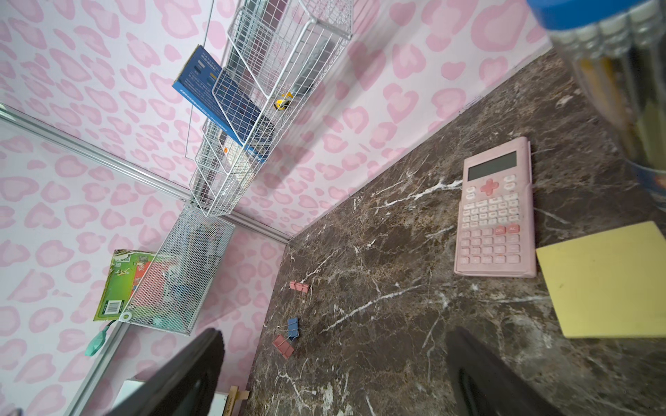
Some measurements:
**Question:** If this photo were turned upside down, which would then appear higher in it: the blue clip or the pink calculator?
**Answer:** The blue clip

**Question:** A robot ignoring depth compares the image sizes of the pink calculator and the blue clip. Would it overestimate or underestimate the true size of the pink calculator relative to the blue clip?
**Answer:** Overestimate

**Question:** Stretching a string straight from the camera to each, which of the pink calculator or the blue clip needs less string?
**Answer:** The pink calculator

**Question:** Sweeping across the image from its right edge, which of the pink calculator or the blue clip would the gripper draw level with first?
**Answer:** The pink calculator

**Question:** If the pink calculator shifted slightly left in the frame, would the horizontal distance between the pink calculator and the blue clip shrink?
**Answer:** Yes

